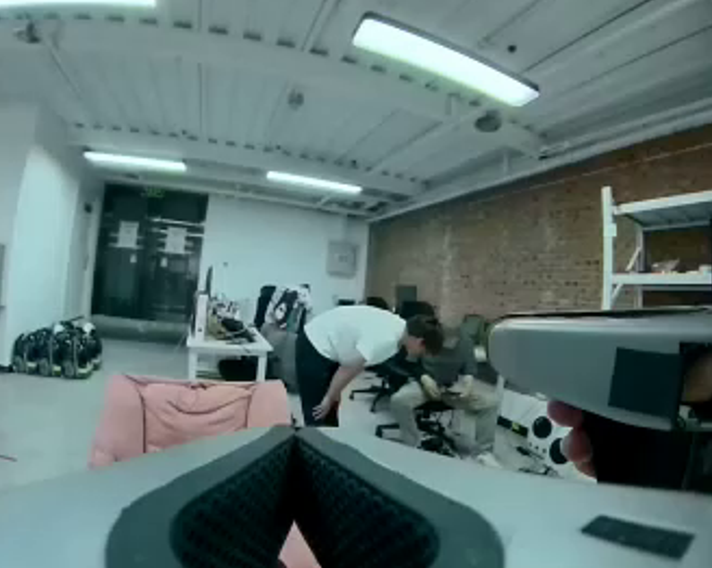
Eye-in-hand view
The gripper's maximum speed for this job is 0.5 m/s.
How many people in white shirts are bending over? One person in a white shirt is bending over.
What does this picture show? A workshop-like room with a brick wall, where a person in a white shirt bends over beside someone seated, with a pink chair and dark gripper fingers in the foreground.
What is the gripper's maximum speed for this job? 0.5 m/s
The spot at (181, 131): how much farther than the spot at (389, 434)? From the viewpoint, the spot at (181, 131) is farther than the spot at (389, 434) by approximately 0.48 metres.
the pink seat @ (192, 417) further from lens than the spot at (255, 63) no
